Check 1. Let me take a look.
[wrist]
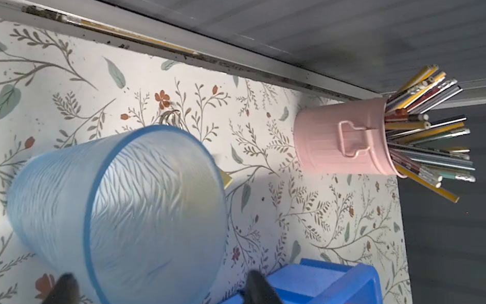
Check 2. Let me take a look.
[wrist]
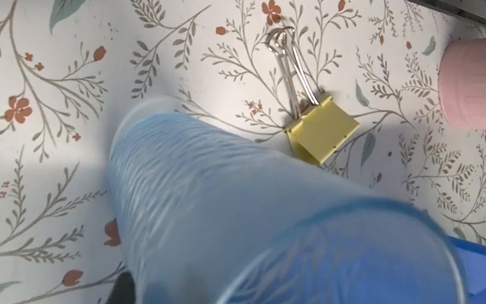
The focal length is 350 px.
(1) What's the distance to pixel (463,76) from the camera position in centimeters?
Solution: roughly 40.0 centimetres
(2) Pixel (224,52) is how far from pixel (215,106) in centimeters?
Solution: roughly 3.5 centimetres
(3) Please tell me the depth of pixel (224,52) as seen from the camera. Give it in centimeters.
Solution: roughly 23.6 centimetres
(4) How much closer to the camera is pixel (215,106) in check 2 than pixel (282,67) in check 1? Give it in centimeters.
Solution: 30.1 centimetres
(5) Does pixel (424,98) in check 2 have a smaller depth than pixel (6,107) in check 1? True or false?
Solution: false
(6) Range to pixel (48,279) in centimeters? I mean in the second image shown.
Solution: roughly 18.0 centimetres
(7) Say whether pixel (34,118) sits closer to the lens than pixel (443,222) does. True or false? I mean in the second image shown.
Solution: true
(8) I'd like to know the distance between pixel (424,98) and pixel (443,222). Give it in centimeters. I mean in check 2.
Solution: roughly 13.1 centimetres
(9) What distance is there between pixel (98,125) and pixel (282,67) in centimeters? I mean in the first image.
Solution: roughly 33.0 centimetres
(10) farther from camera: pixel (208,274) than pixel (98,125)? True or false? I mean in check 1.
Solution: false
